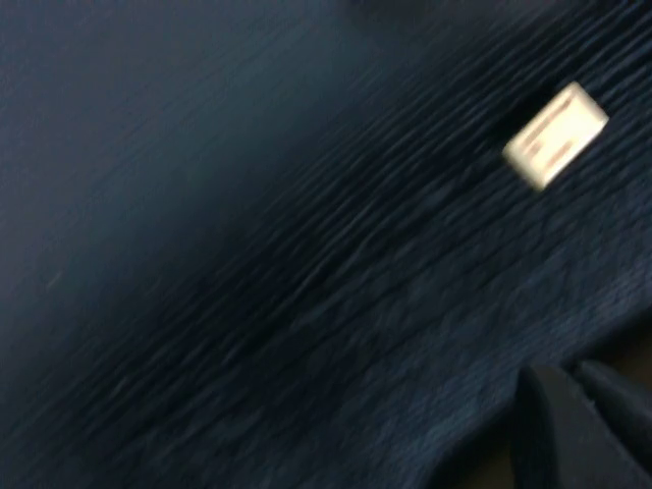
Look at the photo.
the eraser near (555, 136) depth estimate = 9.3 inches
point (602, 167) vs point (550, 406) farther = Point (602, 167)
camera distance point (524, 179) minus point (591, 399) = 5.7 inches
